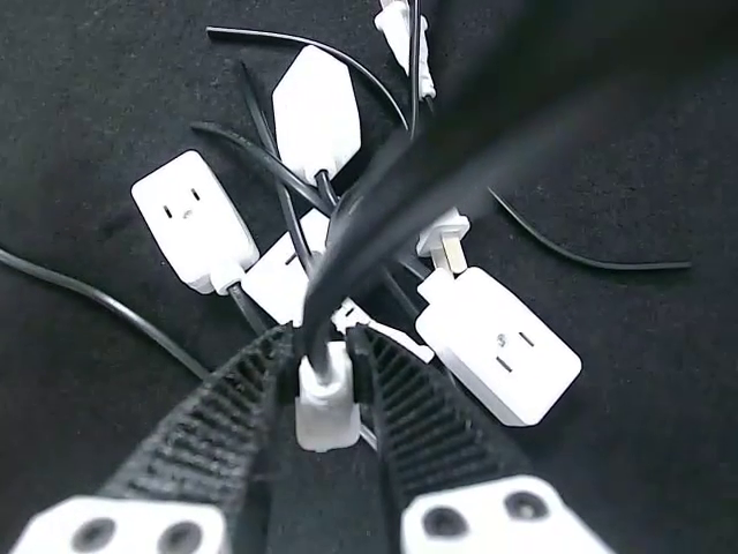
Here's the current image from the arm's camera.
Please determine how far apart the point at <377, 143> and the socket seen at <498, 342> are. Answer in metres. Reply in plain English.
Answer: From the point at <377, 143> to the socket seen at <498, 342> it is 0.096 metres.
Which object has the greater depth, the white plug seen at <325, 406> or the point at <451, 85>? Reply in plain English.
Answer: Comparing how far the white plug seen at <325, 406> and the point at <451, 85> are from the camera, the farther is the point at <451, 85>.
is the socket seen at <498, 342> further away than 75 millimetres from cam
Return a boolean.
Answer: true
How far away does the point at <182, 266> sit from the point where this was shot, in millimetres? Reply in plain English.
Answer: In camera coordinates, the point at <182, 266> has a depth of 184 millimetres.
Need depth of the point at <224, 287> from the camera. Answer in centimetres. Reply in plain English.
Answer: Along the camera's viewing axis, the point at <224, 287> is 18.4 centimetres out.
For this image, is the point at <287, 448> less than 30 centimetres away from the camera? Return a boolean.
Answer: true
